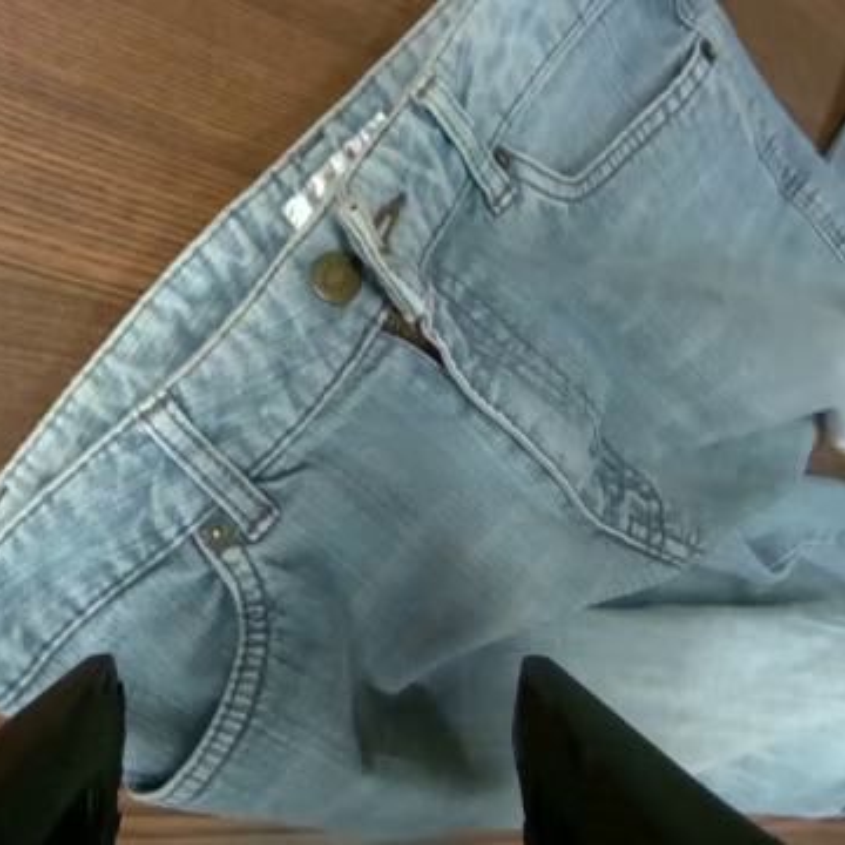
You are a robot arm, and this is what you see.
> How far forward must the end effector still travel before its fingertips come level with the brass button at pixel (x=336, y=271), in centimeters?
About 17.1 centimeters.
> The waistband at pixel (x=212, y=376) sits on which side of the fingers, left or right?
Left.
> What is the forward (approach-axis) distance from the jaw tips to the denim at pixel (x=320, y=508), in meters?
About 0.144 meters.
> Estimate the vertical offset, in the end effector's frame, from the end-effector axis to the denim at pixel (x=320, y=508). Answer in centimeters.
6.4 centimeters down.
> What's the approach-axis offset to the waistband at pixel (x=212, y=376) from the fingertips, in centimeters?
About 14.9 centimeters.
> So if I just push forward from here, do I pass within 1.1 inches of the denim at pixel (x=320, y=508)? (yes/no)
No.
